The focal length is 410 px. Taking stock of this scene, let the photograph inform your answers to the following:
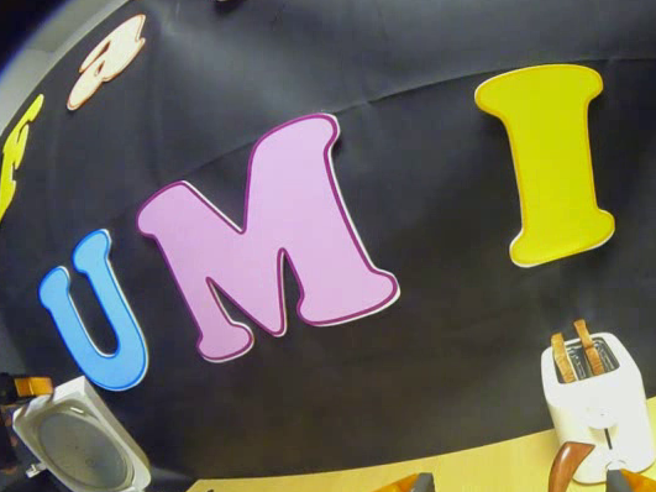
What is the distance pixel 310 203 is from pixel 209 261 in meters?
0.179

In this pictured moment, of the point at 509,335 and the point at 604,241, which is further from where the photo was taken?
the point at 509,335

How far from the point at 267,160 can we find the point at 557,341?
48.9 cm

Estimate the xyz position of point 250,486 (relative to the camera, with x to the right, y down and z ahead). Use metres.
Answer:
(-0.235, 0.559, 0.728)

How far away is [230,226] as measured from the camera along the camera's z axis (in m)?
0.549

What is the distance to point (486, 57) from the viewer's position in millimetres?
440

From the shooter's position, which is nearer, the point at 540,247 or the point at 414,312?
the point at 540,247

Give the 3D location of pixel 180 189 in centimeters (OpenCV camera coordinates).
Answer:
(-23.0, -9.9, 56.6)

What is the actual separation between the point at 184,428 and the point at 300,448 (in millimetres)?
261

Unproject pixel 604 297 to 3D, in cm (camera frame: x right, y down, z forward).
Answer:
(39.9, 7.8, 47.1)

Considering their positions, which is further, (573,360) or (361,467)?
(361,467)

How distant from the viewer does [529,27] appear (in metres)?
0.417

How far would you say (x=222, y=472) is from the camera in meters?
0.749

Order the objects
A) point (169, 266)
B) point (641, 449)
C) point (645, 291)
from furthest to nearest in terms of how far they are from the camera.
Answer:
point (169, 266)
point (645, 291)
point (641, 449)

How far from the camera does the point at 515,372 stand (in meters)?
0.517

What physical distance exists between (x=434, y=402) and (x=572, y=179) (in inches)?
16.93

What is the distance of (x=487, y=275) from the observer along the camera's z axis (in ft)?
1.634

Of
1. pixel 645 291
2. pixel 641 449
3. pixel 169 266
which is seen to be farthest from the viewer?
pixel 169 266

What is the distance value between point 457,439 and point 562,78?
65.1 centimetres

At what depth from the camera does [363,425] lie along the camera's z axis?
1.969 feet

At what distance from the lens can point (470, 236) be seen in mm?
488

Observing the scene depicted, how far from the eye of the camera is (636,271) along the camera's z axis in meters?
0.439

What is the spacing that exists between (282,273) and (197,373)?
0.278 m
